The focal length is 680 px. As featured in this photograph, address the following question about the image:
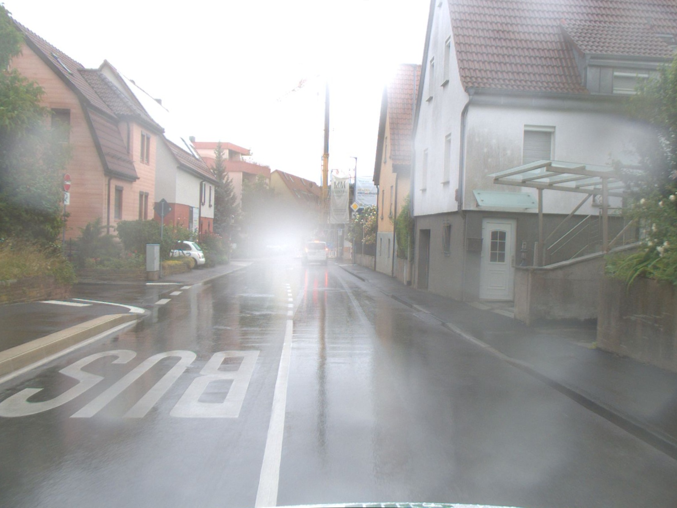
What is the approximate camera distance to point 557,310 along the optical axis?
1262 cm

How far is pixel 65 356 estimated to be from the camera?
950cm

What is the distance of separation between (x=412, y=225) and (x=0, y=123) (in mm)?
15083

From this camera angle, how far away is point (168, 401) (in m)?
6.70

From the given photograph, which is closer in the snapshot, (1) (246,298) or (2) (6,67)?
(2) (6,67)

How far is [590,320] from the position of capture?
12.7 m

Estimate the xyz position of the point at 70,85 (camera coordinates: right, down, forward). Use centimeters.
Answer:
(-1071, -639, 2764)

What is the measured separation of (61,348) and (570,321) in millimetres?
8696

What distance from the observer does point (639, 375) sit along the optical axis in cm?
752

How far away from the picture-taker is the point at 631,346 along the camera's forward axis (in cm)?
877

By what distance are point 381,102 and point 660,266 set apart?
30039 mm

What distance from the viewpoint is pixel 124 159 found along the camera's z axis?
3111cm

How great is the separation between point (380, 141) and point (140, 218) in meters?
13.6

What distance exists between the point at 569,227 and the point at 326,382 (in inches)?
484

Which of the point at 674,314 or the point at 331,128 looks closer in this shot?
the point at 674,314

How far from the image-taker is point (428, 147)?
2324cm

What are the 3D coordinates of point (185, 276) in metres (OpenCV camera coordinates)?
(-6.82, 0.96, 30.71)

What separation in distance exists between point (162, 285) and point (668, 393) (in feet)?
68.1

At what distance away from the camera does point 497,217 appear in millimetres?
18064

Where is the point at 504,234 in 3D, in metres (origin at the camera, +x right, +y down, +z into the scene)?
(4.41, -0.49, 18.04)

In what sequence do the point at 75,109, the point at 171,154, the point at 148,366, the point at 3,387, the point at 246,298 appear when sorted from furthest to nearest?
1. the point at 246,298
2. the point at 171,154
3. the point at 75,109
4. the point at 148,366
5. the point at 3,387

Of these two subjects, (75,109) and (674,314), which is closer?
(674,314)

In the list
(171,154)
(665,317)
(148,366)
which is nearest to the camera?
(665,317)
